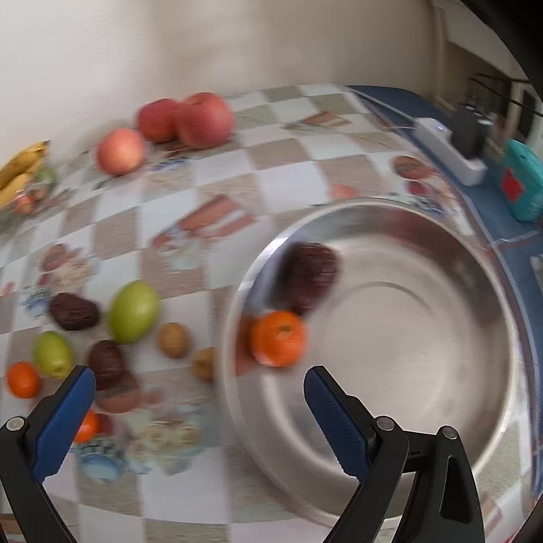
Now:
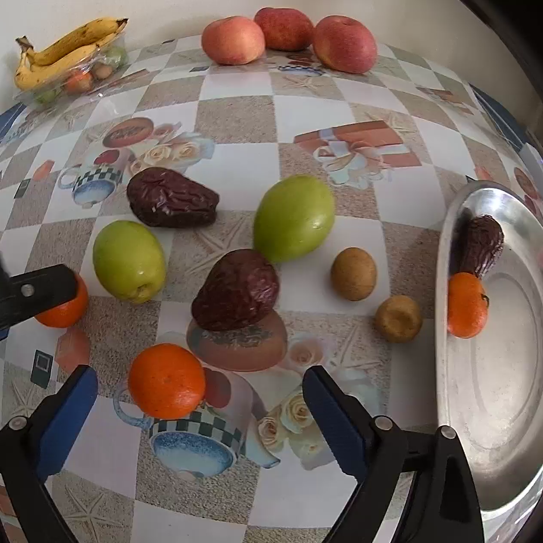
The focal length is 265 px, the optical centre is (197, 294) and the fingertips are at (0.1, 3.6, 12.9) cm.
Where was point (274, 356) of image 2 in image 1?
[134, 401]
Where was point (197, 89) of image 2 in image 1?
[95, 211]
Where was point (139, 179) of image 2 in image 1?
[51, 304]
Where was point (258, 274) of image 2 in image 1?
[106, 354]
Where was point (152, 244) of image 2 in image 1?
[60, 344]
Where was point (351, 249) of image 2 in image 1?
[165, 325]
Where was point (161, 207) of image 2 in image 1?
[65, 320]
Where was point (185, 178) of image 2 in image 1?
[75, 297]
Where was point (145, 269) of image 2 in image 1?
[55, 360]
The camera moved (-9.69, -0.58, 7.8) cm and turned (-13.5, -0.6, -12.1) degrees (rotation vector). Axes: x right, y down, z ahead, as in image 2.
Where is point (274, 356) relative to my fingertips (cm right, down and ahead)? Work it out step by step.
Same point in image 1: (134, 401)
Lens distortion: too large to triangulate
Depth by eye ≈ 12.6 cm
Right of the camera ≈ 3.8 cm
Down from the camera ≈ 3.1 cm
Offset = (right, down, depth) - fingertips = (3.8, 3.1, 12.6) - (0.1, 3.6, 12.9) = (3.7, -0.5, -0.3) cm
Between the fingers? maybe
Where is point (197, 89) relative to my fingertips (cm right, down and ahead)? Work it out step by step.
Same point in image 1: (95, 211)
Lens distortion: too large to triangulate
Depth by eye ≈ 19.9 cm
Right of the camera ≈ 0.0 cm
Down from the camera ≈ -19.7 cm
Offset = (right, down, depth) - fingertips = (0.0, -19.7, 19.9) - (0.1, 3.6, 12.9) = (-0.1, -23.3, 7.0) cm
Between the fingers? no
